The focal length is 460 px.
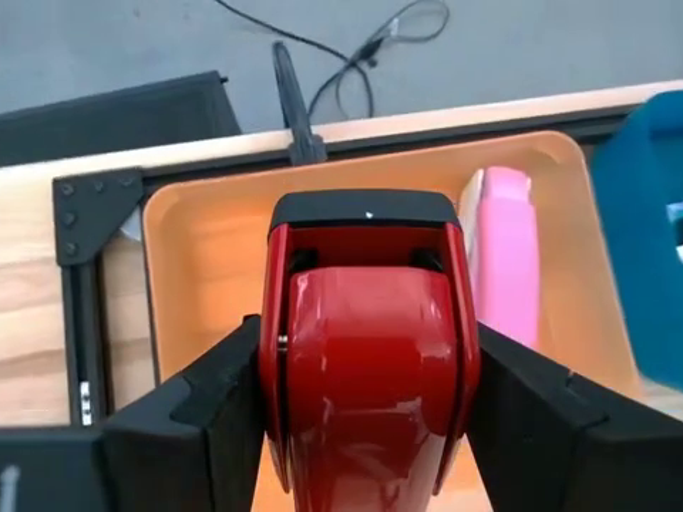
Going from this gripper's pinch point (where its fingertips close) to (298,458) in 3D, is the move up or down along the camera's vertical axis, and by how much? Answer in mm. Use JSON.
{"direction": "down", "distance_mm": 19}

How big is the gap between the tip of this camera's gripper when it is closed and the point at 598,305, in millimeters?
221

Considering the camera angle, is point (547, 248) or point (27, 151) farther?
point (27, 151)

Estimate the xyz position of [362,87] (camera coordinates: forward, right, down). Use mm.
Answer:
(1220, 53, -443)

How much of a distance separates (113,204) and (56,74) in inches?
46.41

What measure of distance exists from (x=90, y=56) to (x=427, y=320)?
1435 mm

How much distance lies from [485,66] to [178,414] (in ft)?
4.459

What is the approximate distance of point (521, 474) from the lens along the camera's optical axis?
74mm

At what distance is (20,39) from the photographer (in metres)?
1.213

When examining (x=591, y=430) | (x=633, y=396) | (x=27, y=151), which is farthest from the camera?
(x=27, y=151)

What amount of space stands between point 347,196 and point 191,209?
0.227m

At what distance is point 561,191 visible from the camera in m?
0.290

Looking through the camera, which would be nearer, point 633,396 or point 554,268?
point 633,396

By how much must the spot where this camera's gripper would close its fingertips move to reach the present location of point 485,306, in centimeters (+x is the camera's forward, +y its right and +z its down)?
(14.6, 7.4, 0.7)

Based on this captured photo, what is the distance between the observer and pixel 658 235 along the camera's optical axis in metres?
0.281

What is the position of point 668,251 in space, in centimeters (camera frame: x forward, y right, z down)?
(27.3, 18.9, -0.3)

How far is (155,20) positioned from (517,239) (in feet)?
4.286

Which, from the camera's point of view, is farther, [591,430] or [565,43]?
[565,43]

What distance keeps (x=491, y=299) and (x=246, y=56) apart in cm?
117.1

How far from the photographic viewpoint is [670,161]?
0.339 meters

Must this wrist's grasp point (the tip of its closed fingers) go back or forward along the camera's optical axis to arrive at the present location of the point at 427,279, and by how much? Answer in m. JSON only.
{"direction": "back", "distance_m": 0.025}

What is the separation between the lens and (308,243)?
3.77 inches

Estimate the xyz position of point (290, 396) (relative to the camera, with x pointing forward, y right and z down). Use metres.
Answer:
(0.080, -0.009, 0.024)

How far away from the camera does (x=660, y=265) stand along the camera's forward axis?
28.0cm

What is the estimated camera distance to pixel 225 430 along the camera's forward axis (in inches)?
2.59

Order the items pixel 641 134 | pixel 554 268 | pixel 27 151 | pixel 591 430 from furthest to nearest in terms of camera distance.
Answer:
pixel 27 151 > pixel 554 268 > pixel 641 134 > pixel 591 430

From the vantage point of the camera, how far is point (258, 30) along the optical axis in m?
1.240
